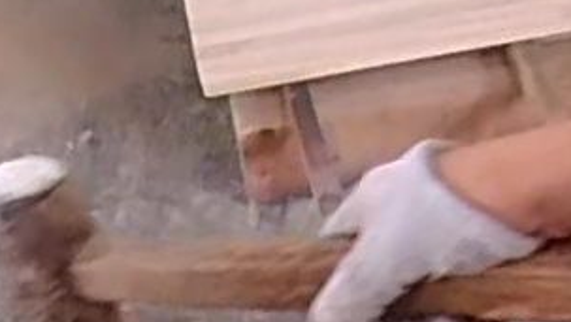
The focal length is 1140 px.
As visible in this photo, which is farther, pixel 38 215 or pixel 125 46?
pixel 125 46

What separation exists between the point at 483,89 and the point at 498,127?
0.04 meters

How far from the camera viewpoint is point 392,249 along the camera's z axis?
45.8cm

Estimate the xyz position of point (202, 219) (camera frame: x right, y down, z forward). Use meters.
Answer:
(-0.082, 0.058, 1.129)

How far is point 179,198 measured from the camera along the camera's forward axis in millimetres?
1151

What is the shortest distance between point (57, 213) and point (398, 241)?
0.576 ft

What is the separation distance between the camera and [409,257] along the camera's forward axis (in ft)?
1.49

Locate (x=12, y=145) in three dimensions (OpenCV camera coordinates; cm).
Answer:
(-28.1, -1.6, 118.7)

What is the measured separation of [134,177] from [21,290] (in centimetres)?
60.9

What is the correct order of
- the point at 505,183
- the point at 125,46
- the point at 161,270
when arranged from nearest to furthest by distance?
the point at 505,183 < the point at 161,270 < the point at 125,46

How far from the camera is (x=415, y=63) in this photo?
110.0 cm

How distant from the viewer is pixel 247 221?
112.4 cm

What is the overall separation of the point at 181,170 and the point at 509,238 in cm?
75.8

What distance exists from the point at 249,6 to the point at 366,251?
1.905ft

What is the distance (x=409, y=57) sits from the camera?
1094mm

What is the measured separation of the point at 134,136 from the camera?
119.4 cm

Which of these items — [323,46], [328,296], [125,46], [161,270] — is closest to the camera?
[328,296]

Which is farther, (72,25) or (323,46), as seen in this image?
(72,25)

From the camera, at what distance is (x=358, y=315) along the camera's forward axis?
1.556ft

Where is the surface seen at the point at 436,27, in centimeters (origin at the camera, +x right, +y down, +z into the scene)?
(14.4, -12.8, 108.2)

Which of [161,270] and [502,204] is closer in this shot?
[502,204]

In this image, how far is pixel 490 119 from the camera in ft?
3.58

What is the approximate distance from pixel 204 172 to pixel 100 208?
0.11 m
